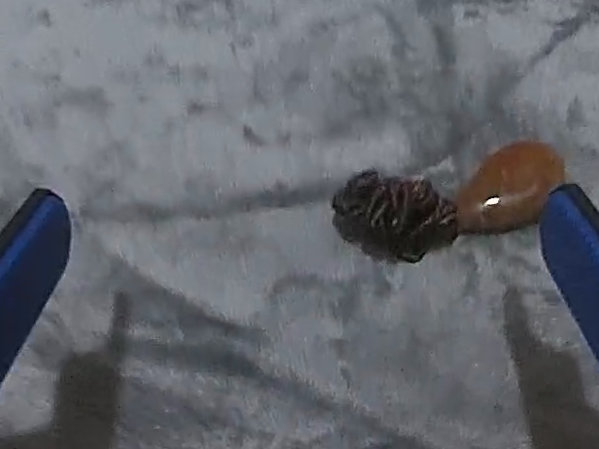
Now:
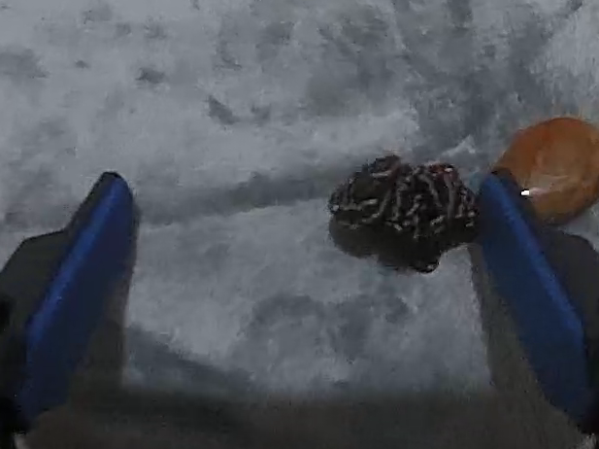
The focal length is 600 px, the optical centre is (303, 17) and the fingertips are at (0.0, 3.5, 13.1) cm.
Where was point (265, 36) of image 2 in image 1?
[288, 78]
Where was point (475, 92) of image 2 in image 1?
[456, 123]
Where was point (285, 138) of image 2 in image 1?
[302, 156]
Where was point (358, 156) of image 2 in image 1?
[356, 170]
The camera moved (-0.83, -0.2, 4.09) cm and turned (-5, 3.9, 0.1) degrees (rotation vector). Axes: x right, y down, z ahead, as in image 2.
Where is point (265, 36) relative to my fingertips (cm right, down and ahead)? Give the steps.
Match in image 1: (288, 78)
Lens distortion: small
Corrected for the turn = (288, 78) rotated by (5, -3.9, -0.1) degrees = (247, 26)
Shift in x = 247 - 265 = -18 px
Pixels from centre = 247 - 303 = -56 px
Depth = (focal length * move right - pixels from centre * move ahead) / shift = (600 * (-0.83) - (-56) * 4.09) / (-18) = (-498 - (-229.04)) / (-18) = -268.96 / (-18) = 14.9 cm
Right of the camera = (x - centre x) * depth / focal length = (265 - 303) * 14.9 / 600 = -0.9 cm
Down from the camera = (y - centre y) * depth / focal length = (36 - 17) * 14.9 / 600 = 0.5 cm
From the fingertips = (right, down, depth) - fingertips = (-0.9, 0.5, 14.9) - (0.0, 3.5, 13.1) = (-0.9, -3.0, 1.8) cm
Between the fingers? no
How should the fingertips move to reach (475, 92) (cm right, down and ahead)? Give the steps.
Match in image 1: (456, 123)
Lens distortion: small
Corrected for the turn = (456, 123) rotated by (5, -3.9, -0.1) degrees = (412, 68)
Shift in x = 412 - 475 = -63 px
Pixels from centre = 412 - 303 = 109 px
Depth = (focal length * move right - pixels from centre * move ahead) / shift = (600 * (-0.83) - 109 * 4.09) / (-63) = (-498 - 445.81) / (-63) = -943.81 / (-63) = 15.0 cm
Right of the camera: about 4.5 cm
Down from the camera: about 2.0 cm
From the fingertips = (right, down, depth) - fingertips = (4.5, 2.0, 15.0) - (0.0, 3.5, 13.1) = (4.5, -1.5, 1.9) cm
Between the fingers? no
